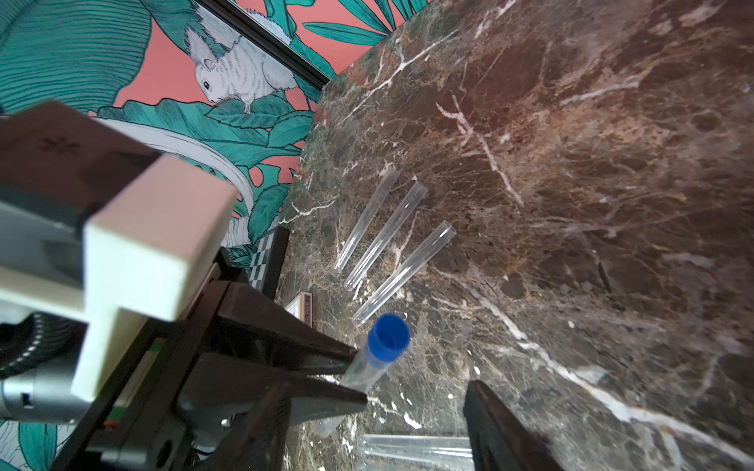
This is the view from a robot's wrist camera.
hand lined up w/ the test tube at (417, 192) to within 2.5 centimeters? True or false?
False.
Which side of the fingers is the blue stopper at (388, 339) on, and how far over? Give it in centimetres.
Right by 0.5 centimeters.
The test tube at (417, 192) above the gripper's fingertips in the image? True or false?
True.
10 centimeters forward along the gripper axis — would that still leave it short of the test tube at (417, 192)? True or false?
True.
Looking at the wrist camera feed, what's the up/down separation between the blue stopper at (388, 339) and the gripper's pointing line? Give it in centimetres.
Up by 0.9 centimeters.
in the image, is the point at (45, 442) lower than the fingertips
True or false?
True.
